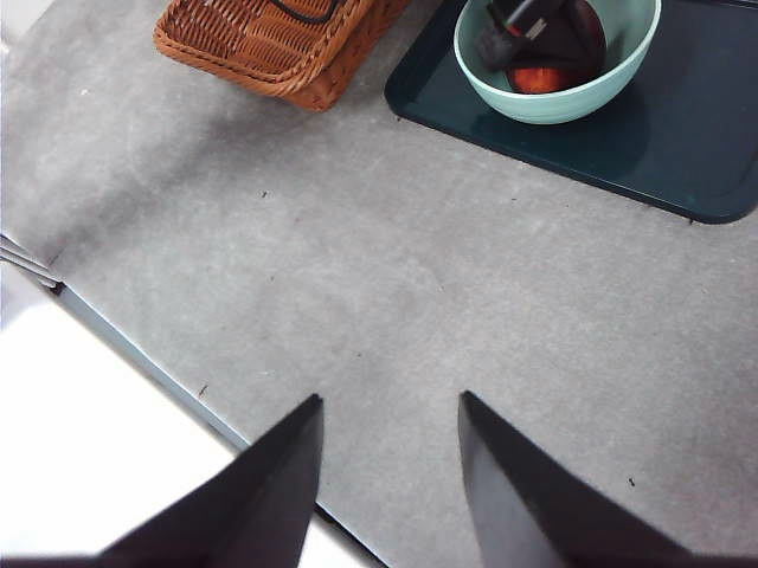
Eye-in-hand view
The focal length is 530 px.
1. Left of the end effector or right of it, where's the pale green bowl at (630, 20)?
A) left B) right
B
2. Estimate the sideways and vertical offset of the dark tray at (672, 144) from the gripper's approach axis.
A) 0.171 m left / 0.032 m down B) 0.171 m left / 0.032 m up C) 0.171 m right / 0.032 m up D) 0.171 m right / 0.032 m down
C
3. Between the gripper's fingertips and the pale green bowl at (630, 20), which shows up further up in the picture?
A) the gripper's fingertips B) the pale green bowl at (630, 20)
B
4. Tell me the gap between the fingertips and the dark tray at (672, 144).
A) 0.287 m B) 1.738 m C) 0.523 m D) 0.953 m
A
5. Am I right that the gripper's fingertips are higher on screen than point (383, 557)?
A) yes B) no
A
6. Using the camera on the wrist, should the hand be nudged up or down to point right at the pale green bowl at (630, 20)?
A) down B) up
B
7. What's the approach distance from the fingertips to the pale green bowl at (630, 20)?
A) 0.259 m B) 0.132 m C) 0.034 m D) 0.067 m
A
